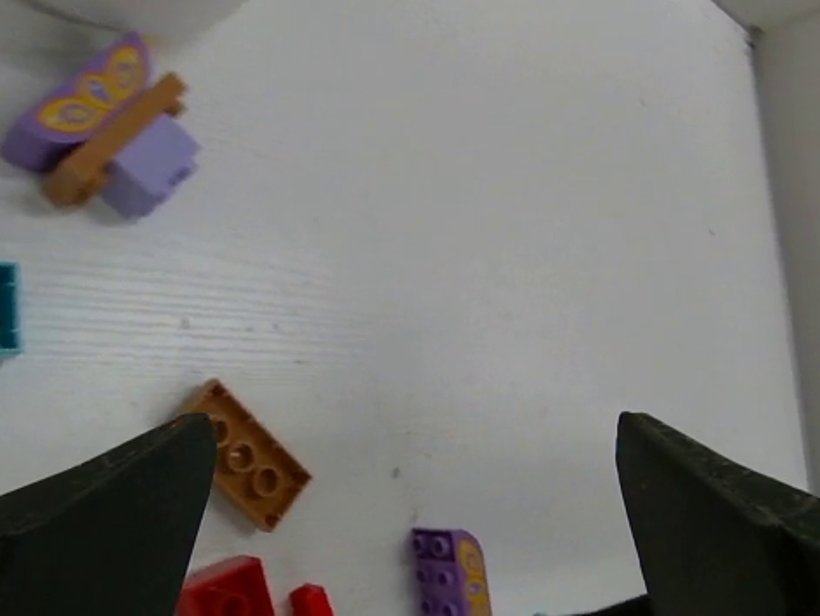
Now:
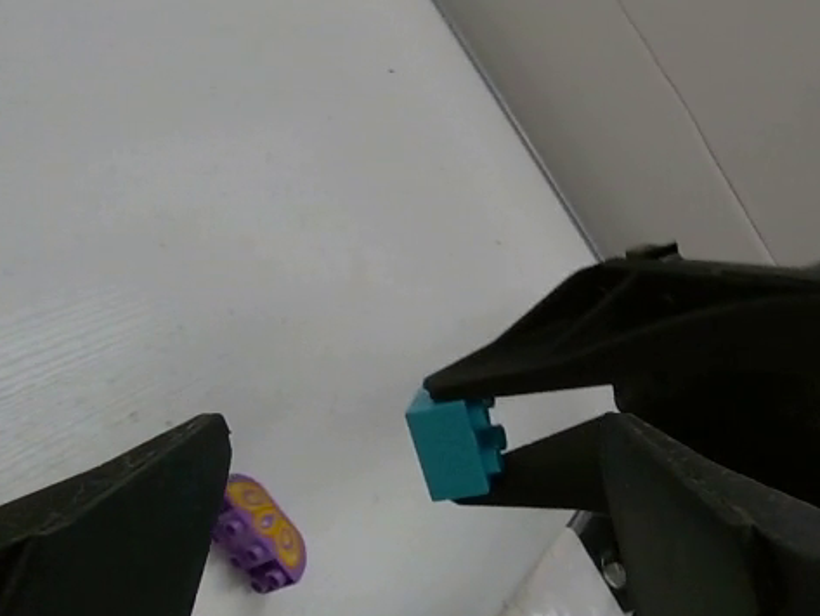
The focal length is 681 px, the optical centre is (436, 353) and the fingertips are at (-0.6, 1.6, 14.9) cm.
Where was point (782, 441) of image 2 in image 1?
out of view
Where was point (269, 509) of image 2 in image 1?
[480, 579]
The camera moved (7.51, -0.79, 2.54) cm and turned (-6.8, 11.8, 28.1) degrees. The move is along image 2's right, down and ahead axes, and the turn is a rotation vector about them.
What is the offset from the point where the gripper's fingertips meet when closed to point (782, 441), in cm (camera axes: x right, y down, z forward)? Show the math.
In image 1: out of view, so can't triangulate
Depth ≈ 19.8 cm
Right of the camera = (x - centre x) * depth / focal length = (782 - 436) * 19.8 / 681 = 10.1 cm
Down from the camera = (y - centre y) * depth / focal length = (441 - 353) * 19.8 / 681 = 2.6 cm
Offset = (right, down, depth) - fingertips = (10.1, 2.6, 19.8) - (-0.6, 1.6, 14.9) = (10.7, 1.0, 4.9) cm
Would the fingertips close on that exact spot? no
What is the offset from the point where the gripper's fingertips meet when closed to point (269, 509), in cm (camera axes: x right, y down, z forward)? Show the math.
In image 1: (480, 579)
Lens distortion: small
Corrected for the turn = (480, 579) rotated by (6.8, -11.8, -28.1) degrees = (424, 482)
Parallax in x = 424 - 269 = 155 px
Pixels from centre = 424 - 436 = -12 px
Depth = (focal length * move right - pixels from centre * move ahead) / parallax = (681 * 7.51 - (-12) * 2.54) / 155 = (5114.31 - (-30.48)) / 155 = 5144.79 / 155 = 33.2 cm
Right of the camera = (x - centre x) * depth / focal length = (269 - 436) * 33.2 / 681 = -8.1 cm
Down from the camera = (y - centre y) * depth / focal length = (509 - 353) * 33.2 / 681 = 7.6 cm
Offset = (right, down, depth) - fingertips = (-8.1, 7.6, 33.2) - (-0.6, 1.6, 14.9) = (-7.5, 6.0, 18.3) cm
Would the fingertips close on that exact spot? no
